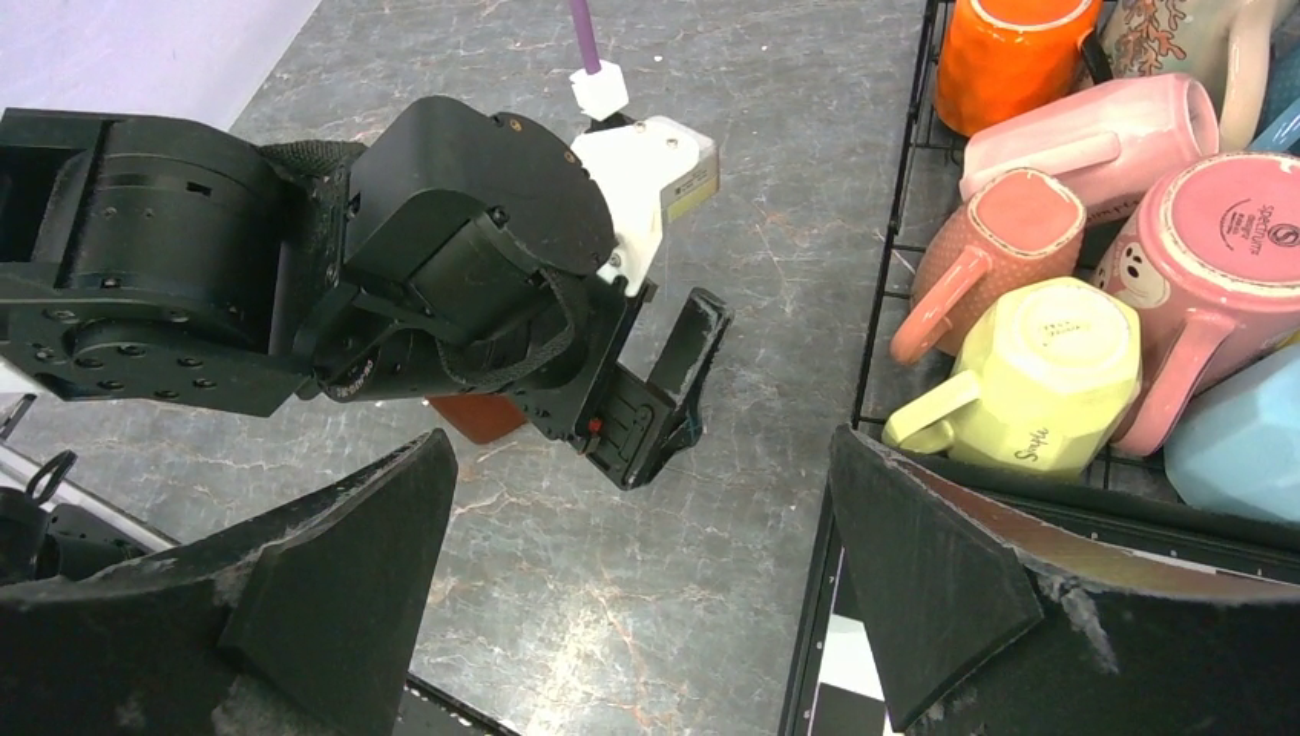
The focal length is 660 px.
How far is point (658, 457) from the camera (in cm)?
33.4
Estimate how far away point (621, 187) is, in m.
0.27
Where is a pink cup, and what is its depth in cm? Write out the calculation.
Pixel: (1121, 134)
Edge pixels: (1066, 97), (1114, 220)
Span in pixels = sqrt((1114 - 1066)**2 + (220 - 97)**2) = 132 px
Actual span ~ 7.6 cm
Distance = focal length * actual span / span in pixels = 660 * 7.6 / 132 = 38.0 cm
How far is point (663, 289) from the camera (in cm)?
51.6
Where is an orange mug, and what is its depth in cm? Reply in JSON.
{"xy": [1017, 42], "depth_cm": 39.8}
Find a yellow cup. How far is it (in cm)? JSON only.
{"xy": [1035, 397], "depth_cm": 29.7}
